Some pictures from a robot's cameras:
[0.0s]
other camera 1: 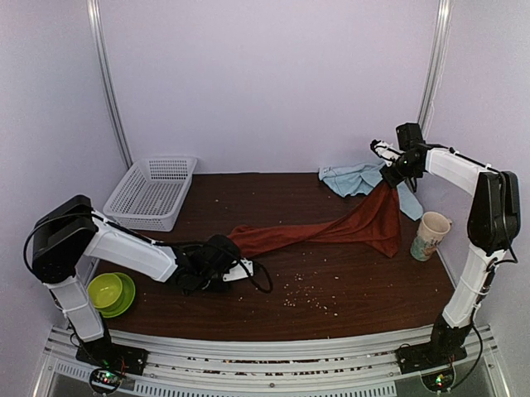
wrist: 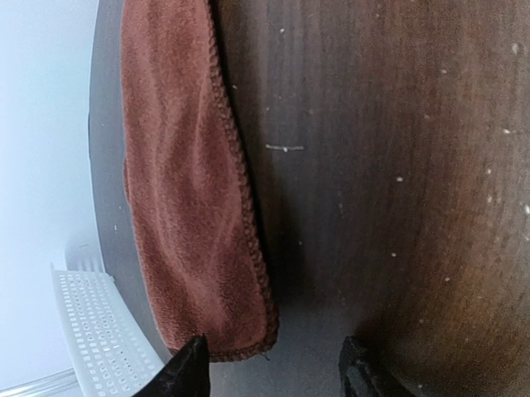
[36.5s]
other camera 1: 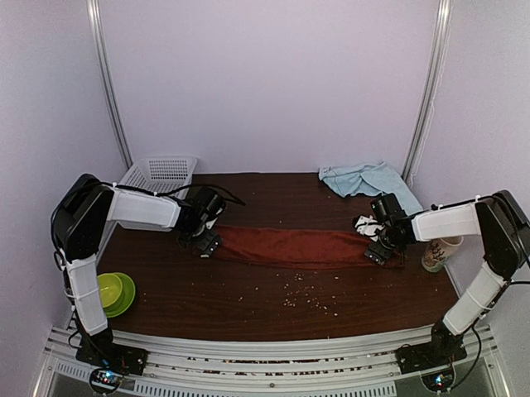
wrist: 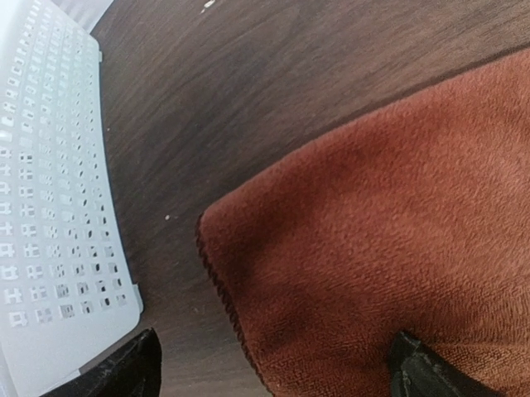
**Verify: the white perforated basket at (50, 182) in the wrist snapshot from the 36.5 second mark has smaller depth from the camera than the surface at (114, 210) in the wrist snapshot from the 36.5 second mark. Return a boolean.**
true

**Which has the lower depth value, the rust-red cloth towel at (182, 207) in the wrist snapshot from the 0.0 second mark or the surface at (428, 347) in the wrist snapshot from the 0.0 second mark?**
Pretty sure it's the surface at (428, 347) in the wrist snapshot from the 0.0 second mark.

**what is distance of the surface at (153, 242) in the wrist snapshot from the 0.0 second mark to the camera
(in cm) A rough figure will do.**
14cm.

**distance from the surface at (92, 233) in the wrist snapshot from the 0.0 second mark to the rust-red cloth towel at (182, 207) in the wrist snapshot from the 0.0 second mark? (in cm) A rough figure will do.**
Close to 45cm.

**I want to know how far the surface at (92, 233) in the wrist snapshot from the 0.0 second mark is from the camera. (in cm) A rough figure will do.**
Roughly 46cm from the viewpoint.

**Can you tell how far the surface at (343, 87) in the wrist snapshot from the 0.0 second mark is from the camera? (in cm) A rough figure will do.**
8cm, roughly.

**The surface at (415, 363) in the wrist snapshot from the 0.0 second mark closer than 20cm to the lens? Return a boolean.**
true

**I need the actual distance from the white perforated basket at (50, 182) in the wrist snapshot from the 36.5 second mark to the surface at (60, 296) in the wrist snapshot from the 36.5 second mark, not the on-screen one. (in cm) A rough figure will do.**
roughly 7cm

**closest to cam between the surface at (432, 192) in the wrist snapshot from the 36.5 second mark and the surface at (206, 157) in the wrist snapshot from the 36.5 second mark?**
The surface at (432, 192) in the wrist snapshot from the 36.5 second mark is closer to the camera.

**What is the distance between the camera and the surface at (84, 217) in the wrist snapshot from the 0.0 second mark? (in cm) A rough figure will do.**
Around 44cm.

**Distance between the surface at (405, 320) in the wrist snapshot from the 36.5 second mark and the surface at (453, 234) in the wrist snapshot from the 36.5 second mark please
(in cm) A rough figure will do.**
The distance is about 4cm.

